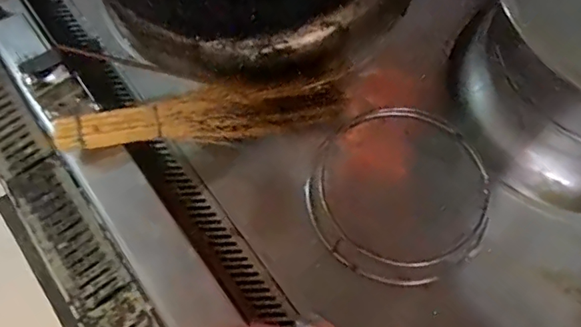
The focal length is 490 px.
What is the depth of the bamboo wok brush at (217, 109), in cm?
67.1
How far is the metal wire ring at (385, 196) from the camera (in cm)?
67.1
